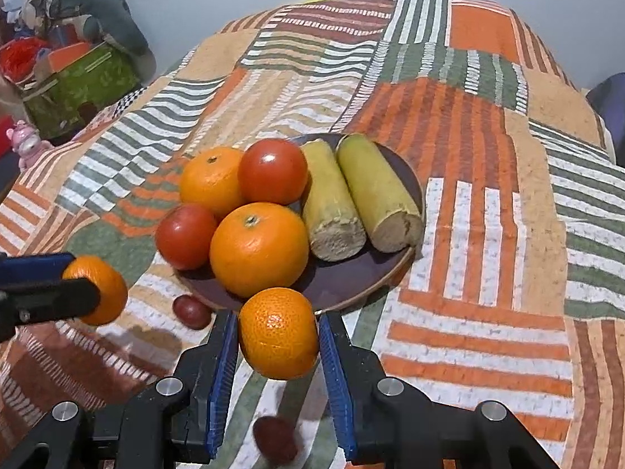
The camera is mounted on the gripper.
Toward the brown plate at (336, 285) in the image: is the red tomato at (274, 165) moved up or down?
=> Down.
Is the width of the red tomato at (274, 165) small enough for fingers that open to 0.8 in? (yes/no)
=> No.
